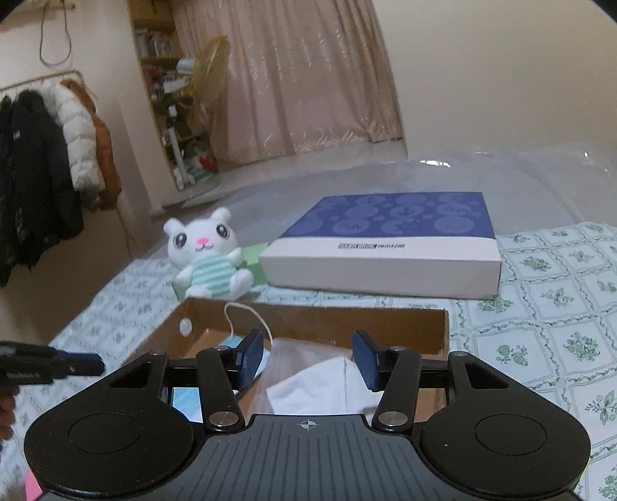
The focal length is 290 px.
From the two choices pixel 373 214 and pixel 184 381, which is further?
pixel 373 214

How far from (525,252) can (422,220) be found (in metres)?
0.19

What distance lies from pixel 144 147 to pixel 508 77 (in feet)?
6.36

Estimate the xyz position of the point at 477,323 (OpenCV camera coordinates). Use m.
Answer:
(0.197, 0.066, 0.289)

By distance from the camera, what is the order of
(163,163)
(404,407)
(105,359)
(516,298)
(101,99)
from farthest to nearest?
(163,163), (101,99), (105,359), (516,298), (404,407)

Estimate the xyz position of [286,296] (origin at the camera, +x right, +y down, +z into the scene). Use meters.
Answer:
(-0.034, 0.047, 0.445)

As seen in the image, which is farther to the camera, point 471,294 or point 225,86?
point 225,86

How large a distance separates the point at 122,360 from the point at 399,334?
1.375 ft

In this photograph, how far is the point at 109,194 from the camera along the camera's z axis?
3.284 ft

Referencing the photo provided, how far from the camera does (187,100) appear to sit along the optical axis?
1430mm

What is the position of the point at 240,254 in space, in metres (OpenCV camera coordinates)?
(-0.112, -0.018, 0.466)

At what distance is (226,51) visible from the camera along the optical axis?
1224 millimetres

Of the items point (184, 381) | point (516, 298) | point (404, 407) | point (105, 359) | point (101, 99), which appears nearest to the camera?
point (404, 407)

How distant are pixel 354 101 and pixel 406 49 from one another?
83.8cm

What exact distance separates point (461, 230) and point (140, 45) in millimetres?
2261

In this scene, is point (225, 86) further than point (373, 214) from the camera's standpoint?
Yes

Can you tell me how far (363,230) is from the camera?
446mm

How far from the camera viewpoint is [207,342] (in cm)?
38.6

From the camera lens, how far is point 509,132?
0.86 metres

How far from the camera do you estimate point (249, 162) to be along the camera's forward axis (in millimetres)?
2050

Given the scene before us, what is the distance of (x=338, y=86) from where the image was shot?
1.62 metres

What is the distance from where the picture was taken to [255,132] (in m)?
1.92

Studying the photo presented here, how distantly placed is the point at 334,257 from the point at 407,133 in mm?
887
